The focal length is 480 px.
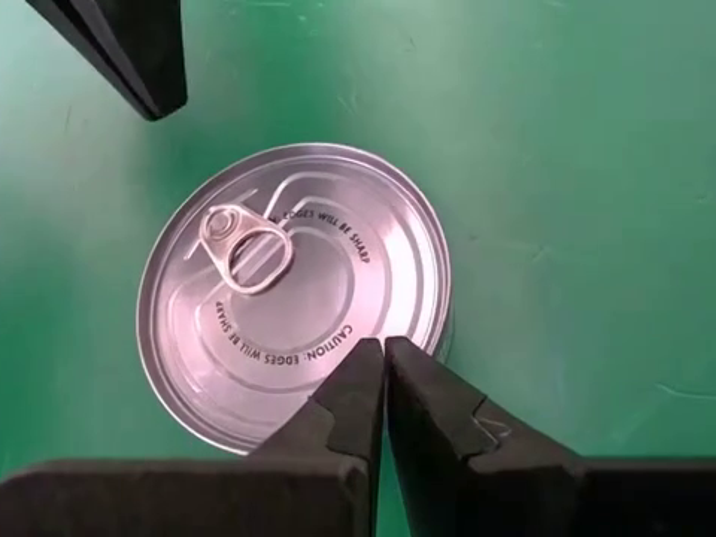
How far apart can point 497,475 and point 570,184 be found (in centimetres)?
12.1

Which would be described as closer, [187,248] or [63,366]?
[187,248]

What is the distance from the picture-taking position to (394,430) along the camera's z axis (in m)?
0.091

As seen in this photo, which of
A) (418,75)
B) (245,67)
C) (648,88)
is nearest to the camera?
(648,88)

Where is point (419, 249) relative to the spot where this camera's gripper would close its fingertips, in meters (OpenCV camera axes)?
(0.010, -0.025, 0.013)

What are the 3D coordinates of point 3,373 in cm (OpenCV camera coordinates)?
(-12.9, 3.8, 16.9)

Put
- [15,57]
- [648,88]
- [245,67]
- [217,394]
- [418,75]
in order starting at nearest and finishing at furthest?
[217,394] → [648,88] → [418,75] → [245,67] → [15,57]

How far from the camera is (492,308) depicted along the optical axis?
140 mm

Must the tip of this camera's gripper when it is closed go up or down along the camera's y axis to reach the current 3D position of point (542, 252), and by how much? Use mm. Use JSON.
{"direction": "up", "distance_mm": 25}

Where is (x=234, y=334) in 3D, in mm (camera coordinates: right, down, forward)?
(-32, 17, 125)

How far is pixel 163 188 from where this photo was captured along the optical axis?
184mm

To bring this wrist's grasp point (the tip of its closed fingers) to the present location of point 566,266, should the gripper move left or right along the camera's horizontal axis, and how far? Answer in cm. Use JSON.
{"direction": "right", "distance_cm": 5.3}

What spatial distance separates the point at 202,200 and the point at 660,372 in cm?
13.1

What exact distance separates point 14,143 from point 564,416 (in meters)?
0.248

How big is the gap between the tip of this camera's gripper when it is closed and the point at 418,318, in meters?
0.014

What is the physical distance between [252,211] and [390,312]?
0.048 metres

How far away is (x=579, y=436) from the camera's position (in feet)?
0.406

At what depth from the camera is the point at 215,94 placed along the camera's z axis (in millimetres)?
196

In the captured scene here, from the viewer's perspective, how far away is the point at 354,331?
0.396 ft

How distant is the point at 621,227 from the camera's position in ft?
0.462

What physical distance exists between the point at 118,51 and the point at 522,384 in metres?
0.144

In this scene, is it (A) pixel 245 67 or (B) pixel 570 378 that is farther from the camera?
(A) pixel 245 67

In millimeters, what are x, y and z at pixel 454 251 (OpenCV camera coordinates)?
(29, -5, 149)

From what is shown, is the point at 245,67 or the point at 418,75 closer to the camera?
the point at 418,75

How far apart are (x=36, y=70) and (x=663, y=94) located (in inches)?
10.54

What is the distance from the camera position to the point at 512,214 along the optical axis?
0.490ft

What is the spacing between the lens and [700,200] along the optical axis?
139mm
